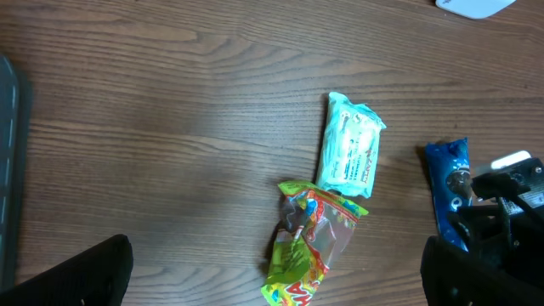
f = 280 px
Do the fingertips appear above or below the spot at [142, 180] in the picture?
In the picture, the fingertips are below the spot at [142, 180].
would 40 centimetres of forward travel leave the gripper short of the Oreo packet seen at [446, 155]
No
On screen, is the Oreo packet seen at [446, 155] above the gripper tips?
Yes.
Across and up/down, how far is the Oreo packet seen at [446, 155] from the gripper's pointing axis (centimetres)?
Shift 23.2 centimetres to the right and 9.1 centimetres down.
